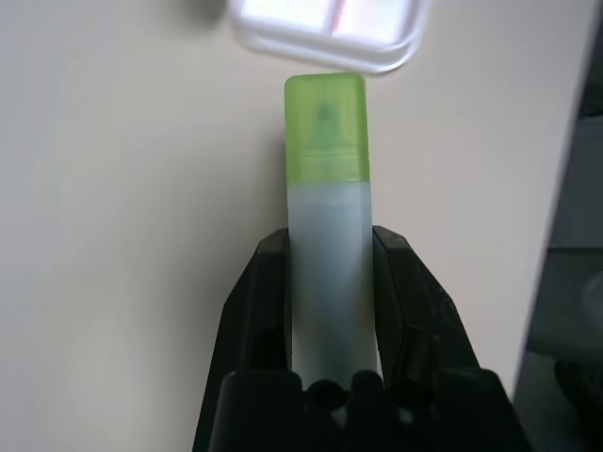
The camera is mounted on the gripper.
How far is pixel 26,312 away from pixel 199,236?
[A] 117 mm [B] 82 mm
B
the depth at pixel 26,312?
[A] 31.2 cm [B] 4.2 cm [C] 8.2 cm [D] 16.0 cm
D
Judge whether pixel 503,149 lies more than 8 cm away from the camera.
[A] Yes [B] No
A
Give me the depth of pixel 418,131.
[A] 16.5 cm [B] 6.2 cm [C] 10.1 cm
A
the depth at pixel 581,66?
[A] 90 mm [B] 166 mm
B
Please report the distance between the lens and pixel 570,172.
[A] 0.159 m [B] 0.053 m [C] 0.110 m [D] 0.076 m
A
